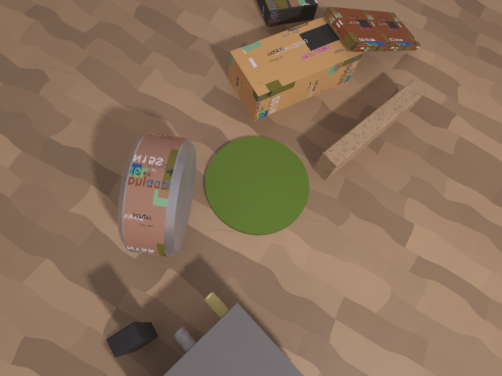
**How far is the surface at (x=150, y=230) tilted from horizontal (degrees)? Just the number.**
51

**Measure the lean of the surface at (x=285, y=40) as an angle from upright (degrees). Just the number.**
90

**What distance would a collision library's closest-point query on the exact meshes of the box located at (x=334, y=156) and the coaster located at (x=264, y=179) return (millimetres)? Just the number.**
8

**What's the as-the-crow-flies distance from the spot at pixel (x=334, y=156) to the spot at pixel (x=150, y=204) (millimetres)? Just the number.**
152

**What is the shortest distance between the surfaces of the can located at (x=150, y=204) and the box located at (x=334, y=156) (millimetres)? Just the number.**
101

